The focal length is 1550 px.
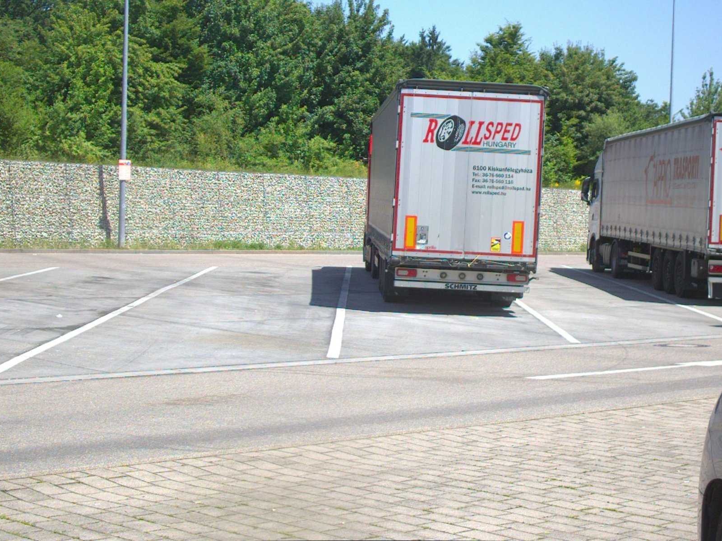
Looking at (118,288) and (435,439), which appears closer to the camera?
(435,439)

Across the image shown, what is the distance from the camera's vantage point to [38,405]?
1338cm

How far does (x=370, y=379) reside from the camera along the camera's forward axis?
16.2 m

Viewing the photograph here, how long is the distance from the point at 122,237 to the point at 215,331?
26.9 m

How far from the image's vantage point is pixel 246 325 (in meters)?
22.8

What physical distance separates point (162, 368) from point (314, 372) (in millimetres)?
1694

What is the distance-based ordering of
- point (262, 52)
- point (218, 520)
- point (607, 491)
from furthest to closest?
point (262, 52), point (607, 491), point (218, 520)

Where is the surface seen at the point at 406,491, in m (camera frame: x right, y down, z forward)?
(0.25, 1.20, 8.46)

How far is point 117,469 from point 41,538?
1.74m

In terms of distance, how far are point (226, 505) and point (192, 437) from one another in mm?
3358

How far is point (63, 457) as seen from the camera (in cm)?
992

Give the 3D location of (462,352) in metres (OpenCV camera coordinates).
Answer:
(1.35, 1.09, 20.57)

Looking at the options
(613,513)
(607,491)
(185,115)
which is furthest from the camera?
(185,115)

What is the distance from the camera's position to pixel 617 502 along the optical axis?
8180 mm

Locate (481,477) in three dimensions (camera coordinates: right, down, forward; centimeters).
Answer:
(69, 119, 893)

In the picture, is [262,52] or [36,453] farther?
[262,52]

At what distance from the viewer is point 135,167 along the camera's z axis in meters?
47.8

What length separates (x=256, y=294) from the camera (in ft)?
97.7

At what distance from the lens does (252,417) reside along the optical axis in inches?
498

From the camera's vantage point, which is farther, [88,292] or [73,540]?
[88,292]

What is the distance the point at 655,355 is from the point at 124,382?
773 cm

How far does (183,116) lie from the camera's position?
5255 cm

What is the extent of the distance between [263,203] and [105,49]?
7.31 metres
